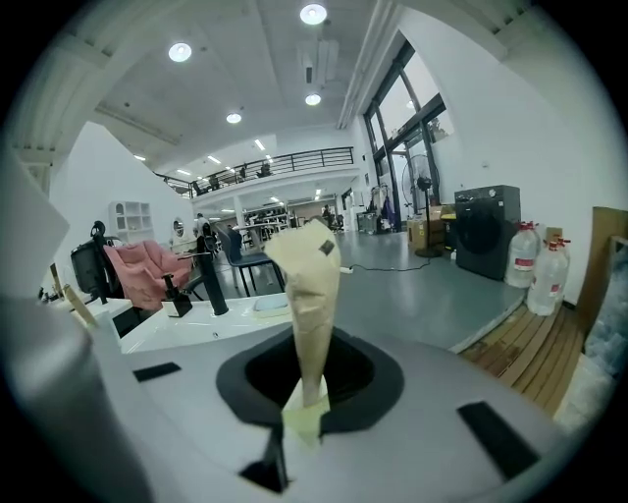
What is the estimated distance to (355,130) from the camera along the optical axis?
448.4cm

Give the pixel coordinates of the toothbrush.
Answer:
(169, 286)

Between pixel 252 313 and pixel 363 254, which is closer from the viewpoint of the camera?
pixel 252 313

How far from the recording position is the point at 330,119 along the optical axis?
4779 millimetres

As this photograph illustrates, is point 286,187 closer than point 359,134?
No

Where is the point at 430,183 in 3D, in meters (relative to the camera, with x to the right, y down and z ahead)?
(1.616, -0.928, 1.646)

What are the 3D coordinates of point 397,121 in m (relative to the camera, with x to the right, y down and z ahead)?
(2.147, -3.300, 2.774)

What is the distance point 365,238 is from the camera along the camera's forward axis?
3852 mm

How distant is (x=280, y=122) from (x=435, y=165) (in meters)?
5.75

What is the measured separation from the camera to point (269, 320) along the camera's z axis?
12.87 inches

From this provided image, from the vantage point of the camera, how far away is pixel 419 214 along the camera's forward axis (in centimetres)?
254.0

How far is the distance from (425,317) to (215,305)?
1.12m

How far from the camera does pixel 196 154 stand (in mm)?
5169

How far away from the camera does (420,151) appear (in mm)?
2479

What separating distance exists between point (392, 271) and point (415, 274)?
0.826 feet

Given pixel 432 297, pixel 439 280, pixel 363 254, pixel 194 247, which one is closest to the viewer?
pixel 432 297

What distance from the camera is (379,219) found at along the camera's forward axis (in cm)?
412.0

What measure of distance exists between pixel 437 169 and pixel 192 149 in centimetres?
892.9

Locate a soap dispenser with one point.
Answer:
(179, 303)
